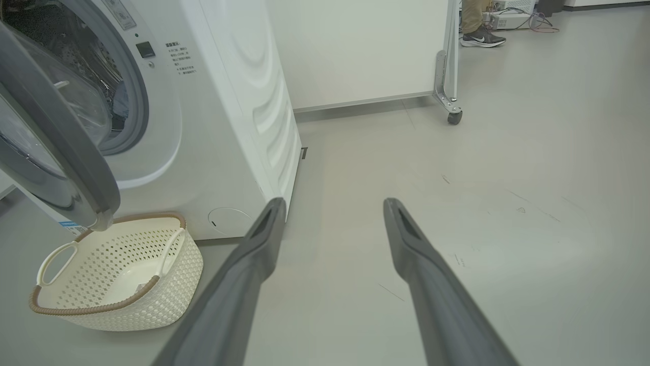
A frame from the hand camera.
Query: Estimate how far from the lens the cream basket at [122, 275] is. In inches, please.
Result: ~25.3 in.
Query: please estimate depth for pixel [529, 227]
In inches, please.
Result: ~22.8 in.
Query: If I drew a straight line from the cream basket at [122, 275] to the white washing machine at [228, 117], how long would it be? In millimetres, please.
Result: ~545 mm.
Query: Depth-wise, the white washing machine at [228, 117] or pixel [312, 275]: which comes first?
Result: The white washing machine at [228, 117].
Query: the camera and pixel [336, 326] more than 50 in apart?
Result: No.
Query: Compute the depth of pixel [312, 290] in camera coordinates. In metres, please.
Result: ~0.550 m.
